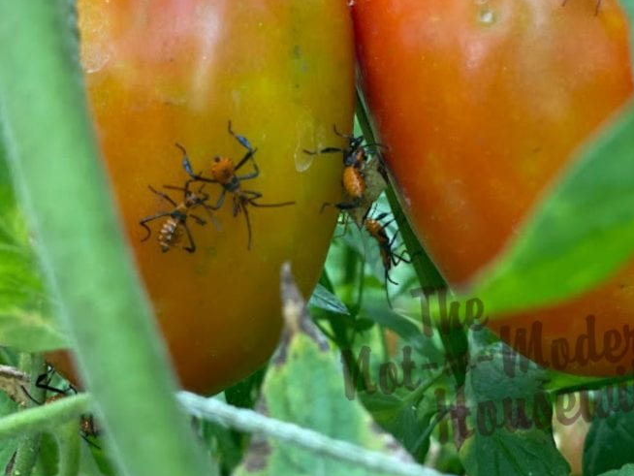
the orange leaf-footed bug nymph @ <233, 180> → the ripening roma tomato @ <188, 94> length: 15mm.
the point at <221, 234> → the green tomato leaf @ <615, 432> length: 123mm.
the thick green stem @ <420, 263> → the point at <424, 141> length: 63mm.
the thick green stem @ <420, 263> depth estimate: 355mm.
